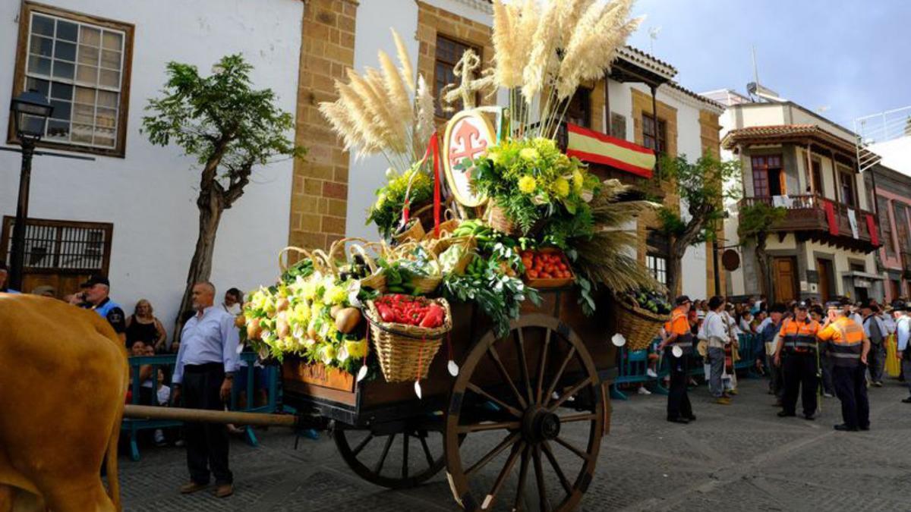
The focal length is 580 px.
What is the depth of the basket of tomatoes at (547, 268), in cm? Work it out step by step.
Endpoints: (524, 271), (572, 271)
Physical size ≈ 31.7 cm
Size in pixels = 572 - 524 = 48 px
Depth = focal length * physical size / size in pixels = 580 * 31.7 / 48 = 383.0 cm
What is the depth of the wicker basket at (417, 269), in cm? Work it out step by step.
Endpoints: (419, 244), (419, 294)
Physical size ≈ 28.5 cm
Size in pixels = 294 - 244 = 50 px
Depth = focal length * physical size / size in pixels = 580 * 28.5 / 50 = 330.6 cm
